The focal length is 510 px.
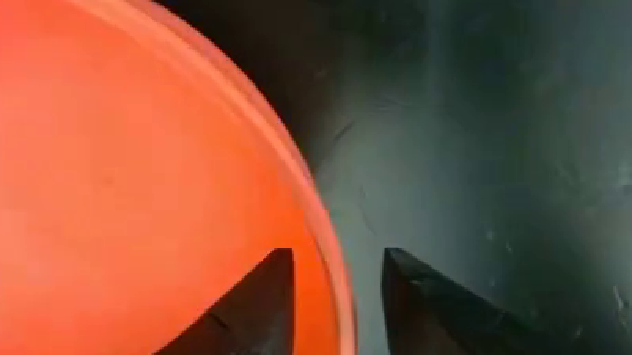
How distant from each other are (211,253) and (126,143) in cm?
3.8

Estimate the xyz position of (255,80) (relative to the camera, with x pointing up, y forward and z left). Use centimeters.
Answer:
(2.8, 14.9, 1.8)

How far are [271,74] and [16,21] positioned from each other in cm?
6.5

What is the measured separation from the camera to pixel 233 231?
5.49 inches

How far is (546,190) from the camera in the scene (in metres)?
0.16

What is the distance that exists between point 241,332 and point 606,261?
0.15 metres

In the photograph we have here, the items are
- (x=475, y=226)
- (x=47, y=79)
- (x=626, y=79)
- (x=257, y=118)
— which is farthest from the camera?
(x=475, y=226)

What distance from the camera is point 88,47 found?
0.390 feet

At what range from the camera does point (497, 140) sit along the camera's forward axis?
0.505ft

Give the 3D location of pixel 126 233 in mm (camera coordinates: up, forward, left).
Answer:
(-17, 150, 56)

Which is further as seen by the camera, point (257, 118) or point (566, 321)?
point (566, 321)

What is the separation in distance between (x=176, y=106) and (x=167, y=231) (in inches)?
1.55

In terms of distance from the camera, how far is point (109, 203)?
0.480 feet

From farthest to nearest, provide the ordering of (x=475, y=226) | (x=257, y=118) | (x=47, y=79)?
(x=475, y=226) > (x=47, y=79) > (x=257, y=118)

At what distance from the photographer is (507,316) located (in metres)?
0.08

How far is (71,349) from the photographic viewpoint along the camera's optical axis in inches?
6.00

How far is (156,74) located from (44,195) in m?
0.05

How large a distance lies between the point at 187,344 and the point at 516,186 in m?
0.12

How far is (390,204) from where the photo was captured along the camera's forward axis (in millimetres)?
165

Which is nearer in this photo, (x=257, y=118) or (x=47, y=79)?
(x=257, y=118)

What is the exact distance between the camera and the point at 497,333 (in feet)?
0.23

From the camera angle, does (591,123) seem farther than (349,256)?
No

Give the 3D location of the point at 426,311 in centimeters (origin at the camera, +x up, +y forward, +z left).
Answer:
(-2.1, 7.9, -1.7)
